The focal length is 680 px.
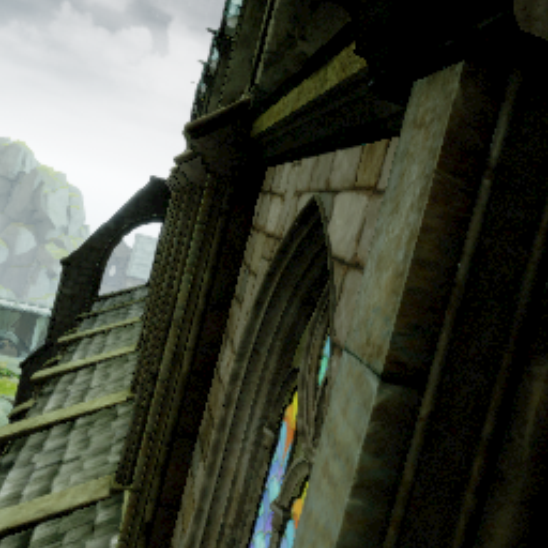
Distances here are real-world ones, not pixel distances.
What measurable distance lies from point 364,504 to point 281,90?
164 inches

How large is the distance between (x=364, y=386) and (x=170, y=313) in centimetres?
1192

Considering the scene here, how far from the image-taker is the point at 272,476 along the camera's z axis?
5.68 meters

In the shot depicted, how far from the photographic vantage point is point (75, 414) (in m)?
18.6

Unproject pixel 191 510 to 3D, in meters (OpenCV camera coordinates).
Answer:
(-0.70, 2.16, 6.38)

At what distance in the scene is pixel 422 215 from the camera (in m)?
1.07

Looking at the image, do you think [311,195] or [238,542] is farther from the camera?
[238,542]

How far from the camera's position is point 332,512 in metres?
1.16

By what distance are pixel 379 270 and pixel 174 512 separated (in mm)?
6534

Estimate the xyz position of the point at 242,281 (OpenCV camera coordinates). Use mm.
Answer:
(-239, 77, 6543)

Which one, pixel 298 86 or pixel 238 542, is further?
pixel 238 542

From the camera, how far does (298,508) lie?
4801 mm

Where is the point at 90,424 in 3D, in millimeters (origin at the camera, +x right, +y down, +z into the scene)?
(-4355, 3757, 17735)

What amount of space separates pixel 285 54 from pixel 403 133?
5466 millimetres

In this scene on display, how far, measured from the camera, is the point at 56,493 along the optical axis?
13579mm

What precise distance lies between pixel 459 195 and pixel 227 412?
5076 mm

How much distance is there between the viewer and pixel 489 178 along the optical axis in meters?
1.03

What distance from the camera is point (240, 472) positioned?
231 inches

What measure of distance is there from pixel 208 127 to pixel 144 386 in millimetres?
7506

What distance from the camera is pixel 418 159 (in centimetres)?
115
